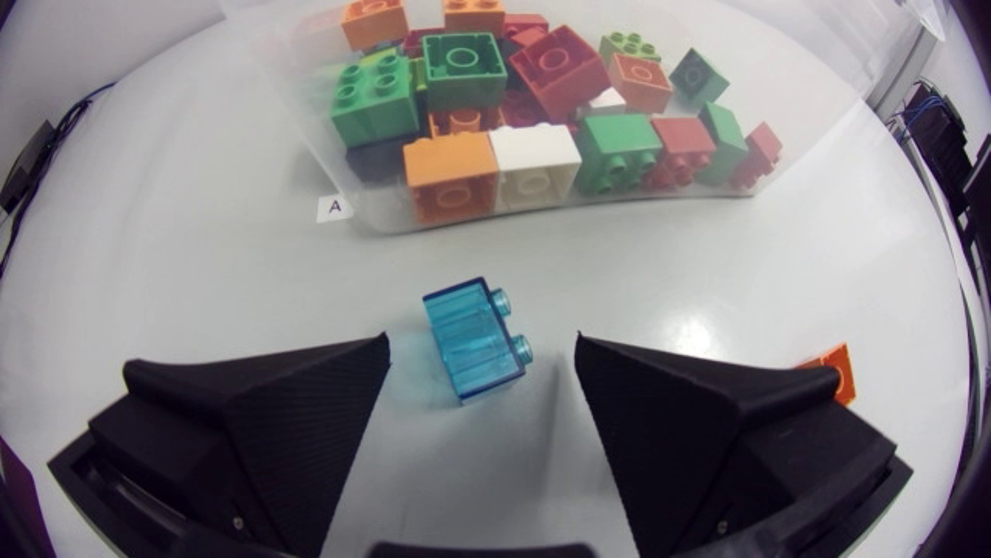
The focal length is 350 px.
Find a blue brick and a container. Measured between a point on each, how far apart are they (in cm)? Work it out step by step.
Blue brick: at (471, 341), depth: about 9.4 cm
Container: at (534, 168), depth: about 11.9 cm
Gap across the image: about 5.8 cm
Depth gap = 11.9 - 9.4 = 2.5 cm
Total distance = sqrt(gap across the image^2 + depth gap^2) = sqrt(5.8^2 + 2.5^2) = 6.3 cm
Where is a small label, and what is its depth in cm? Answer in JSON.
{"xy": [330, 208], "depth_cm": 14.9}
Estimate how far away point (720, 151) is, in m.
0.12
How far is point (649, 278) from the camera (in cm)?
13.7
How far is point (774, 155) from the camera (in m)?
0.12
